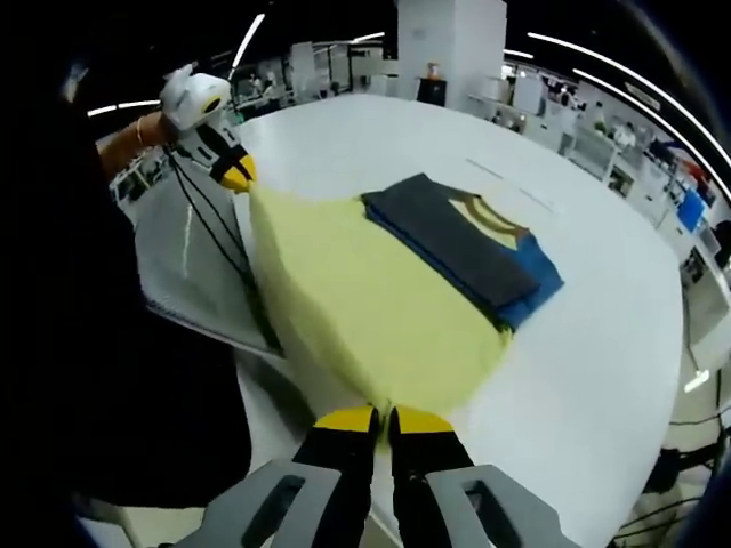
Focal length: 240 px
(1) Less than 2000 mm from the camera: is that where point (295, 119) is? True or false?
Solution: True.
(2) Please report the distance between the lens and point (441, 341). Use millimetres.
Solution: 237 mm from the camera.
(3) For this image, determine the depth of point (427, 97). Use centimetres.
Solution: About 203.9 cm from the camera.
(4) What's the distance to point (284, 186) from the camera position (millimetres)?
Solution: About 469 mm from the camera.
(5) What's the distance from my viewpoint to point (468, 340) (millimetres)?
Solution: Roughly 239 mm.
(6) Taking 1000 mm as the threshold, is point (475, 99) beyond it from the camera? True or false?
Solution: True.
